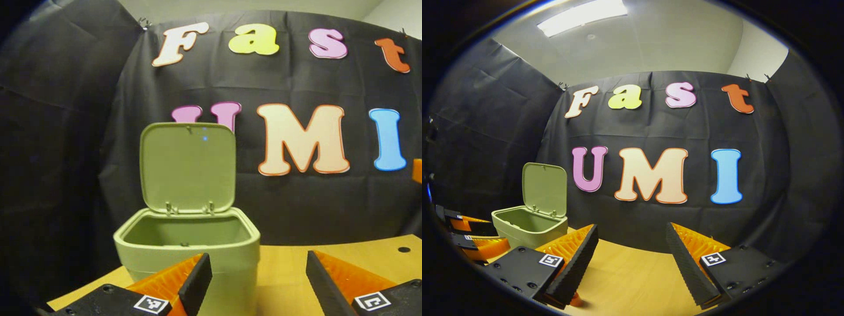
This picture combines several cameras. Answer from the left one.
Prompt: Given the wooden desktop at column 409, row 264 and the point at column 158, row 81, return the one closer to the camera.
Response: the wooden desktop at column 409, row 264

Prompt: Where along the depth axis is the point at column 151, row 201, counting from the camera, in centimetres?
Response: 40.2 cm

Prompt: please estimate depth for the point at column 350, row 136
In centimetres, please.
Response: 59.9 cm

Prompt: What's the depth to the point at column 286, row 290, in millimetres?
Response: 392 mm

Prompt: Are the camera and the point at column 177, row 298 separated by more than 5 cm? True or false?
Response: true

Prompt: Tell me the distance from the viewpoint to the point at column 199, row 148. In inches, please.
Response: 15.6 in

